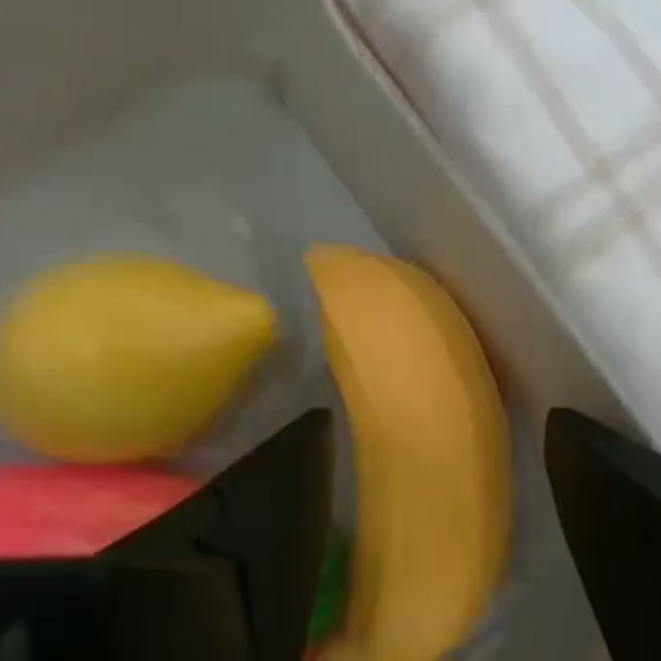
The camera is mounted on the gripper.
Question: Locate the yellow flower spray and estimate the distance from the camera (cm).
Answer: I don't see a yellow flower spray.

Question: Where in the image can you see a lemon?
Answer: (123, 358)

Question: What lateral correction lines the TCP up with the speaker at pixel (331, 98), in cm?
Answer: No speaker in view, so I can't say.

Question: Where in the image can you see the banana?
Answer: (415, 432)

